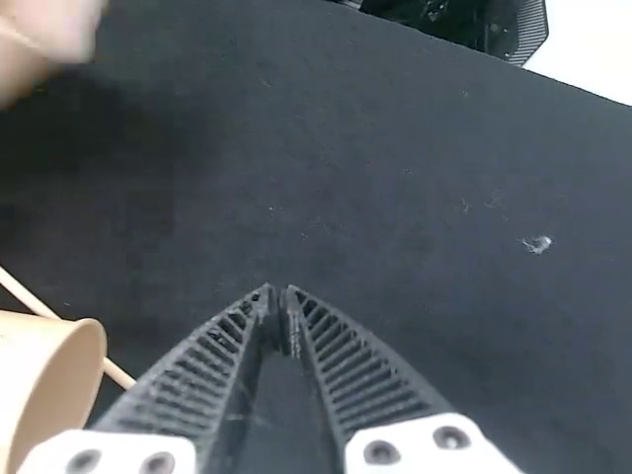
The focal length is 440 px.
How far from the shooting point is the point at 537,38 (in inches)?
30.67

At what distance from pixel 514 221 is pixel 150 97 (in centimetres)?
27.1

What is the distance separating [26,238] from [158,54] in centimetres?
15.4

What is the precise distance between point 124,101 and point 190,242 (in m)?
0.109

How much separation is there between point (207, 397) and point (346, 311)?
0.184 meters

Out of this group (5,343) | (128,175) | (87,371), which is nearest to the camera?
(5,343)

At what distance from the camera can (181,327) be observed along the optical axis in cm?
24.5

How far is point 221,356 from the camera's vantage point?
4.12 inches

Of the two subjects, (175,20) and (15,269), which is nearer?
(15,269)

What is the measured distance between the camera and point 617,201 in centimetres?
36.2

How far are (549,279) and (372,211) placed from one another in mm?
135

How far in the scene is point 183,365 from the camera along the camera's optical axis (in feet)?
0.328

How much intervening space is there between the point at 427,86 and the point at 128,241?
0.256 metres

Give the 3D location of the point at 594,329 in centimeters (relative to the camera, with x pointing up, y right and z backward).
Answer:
(-6.3, 18.5, -30.8)

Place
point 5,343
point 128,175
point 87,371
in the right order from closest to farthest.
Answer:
point 5,343 → point 87,371 → point 128,175

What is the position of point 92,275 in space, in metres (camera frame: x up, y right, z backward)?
(-0.021, -0.129, -0.245)

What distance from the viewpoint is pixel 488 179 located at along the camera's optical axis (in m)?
0.340

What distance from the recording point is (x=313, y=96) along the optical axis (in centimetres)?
33.3

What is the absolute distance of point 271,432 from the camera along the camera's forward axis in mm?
235

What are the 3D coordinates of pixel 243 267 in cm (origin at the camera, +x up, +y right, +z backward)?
(-1.8, -5.0, -26.7)

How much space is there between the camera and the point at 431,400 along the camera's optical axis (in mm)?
90

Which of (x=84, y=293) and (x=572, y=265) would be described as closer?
(x=84, y=293)

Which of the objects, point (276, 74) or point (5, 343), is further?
point (276, 74)
